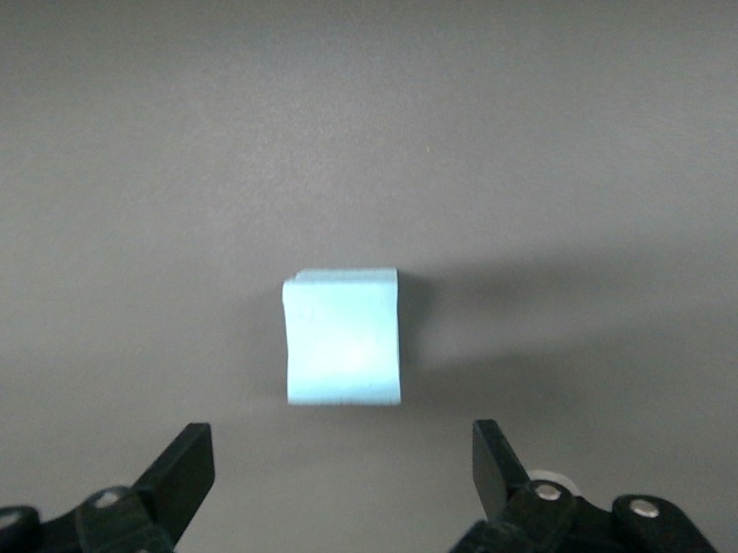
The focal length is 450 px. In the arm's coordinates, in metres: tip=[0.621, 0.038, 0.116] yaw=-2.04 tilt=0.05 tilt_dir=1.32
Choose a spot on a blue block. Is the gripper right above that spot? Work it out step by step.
Blue block: pixel (343, 338)
Where the gripper would land: (359, 389)
Offset right in the image ≈ -0.008 m
Offset up in the image ≈ 0.027 m
Image right, in the arm's axes = (cos(yaw), sin(yaw)) = (cos(-2.04), sin(-2.04)) = (-0.452, -0.892)
Image up, in the arm's axes = (-sin(yaw), cos(yaw)) = (0.892, -0.452)
Move = offset right × image right + offset up × image up = -0.008 × (-0.452, -0.892) + 0.027 × (0.892, -0.452) = (0.028, -0.005) m
New position = tip + move = (0.621, 0.038) + (0.028, -0.005) = (0.649, 0.033) m
Distance to move = √(0.028² + (-0.005)²) = 0.028 m
Lined up (within 0.02 m)? 0.028 ≥ 0.02, so no
